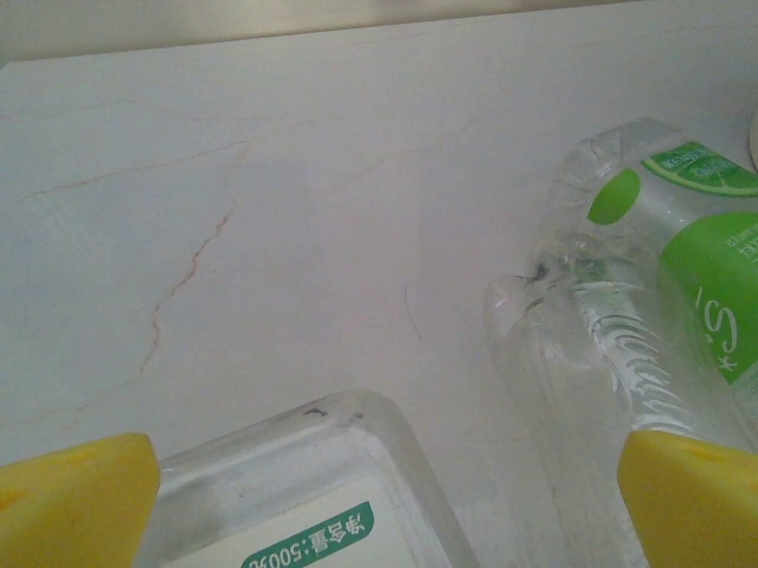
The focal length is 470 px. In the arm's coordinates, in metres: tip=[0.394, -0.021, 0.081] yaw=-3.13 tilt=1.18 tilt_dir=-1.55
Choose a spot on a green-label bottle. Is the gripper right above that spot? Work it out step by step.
Green-label bottle: pixel (675, 272)
Where the gripper would land: (390, 481)
Error right in the image ≈ 0.093 m
Error up in the image ≈ 0.065 m
Image right, in the arm's axes = (cos(yaw), sin(yaw)) = (cos(-3.13), sin(-3.13)) = (-1.000, -0.012)
Image up, in the arm's axes = (-sin(yaw), cos(yaw)) = (0.012, -1.000)
Move = error right * image right + error up * image up = 0.093 * (-1.000, -0.012) + 0.065 * (0.012, -1.000) = (-0.092, -0.066) m
New position = tip + move = (0.394, -0.021) + (-0.092, -0.066) = (0.302, -0.087) m
Distance to move = sqrt((-0.092)^2 + (-0.066)^2) = 0.113 m
Lined up (within 0.02 m)? 0.113 >= 0.02, so no
